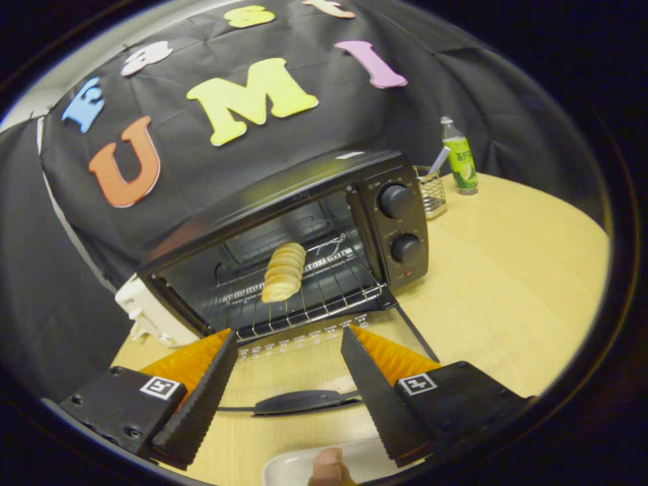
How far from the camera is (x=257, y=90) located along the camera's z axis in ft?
1.68

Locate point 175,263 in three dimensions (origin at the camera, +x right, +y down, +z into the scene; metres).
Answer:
(-0.149, 0.023, 0.187)

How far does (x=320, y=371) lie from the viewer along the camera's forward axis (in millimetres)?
206

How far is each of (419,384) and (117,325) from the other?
0.99m

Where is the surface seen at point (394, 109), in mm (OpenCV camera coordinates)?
(257, -506, 577)

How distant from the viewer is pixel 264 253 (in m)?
0.42

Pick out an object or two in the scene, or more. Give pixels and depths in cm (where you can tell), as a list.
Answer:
- food [283,273]
- tabletop [500,284]
- lowered glass door [318,358]
- open toaster oven [283,236]: 42.4 cm
- rack [296,297]

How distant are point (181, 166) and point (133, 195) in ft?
0.70

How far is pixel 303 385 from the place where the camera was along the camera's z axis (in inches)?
7.59

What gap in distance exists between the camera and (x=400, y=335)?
21.9cm

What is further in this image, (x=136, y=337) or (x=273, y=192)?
(x=136, y=337)

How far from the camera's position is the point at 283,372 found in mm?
216

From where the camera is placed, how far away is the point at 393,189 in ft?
0.63

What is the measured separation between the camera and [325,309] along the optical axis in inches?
9.53

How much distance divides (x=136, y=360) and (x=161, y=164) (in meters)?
0.64

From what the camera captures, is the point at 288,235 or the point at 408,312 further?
the point at 288,235

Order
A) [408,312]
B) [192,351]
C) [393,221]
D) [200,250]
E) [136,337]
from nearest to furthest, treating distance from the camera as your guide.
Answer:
[192,351]
[200,250]
[393,221]
[408,312]
[136,337]

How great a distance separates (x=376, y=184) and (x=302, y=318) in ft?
0.59
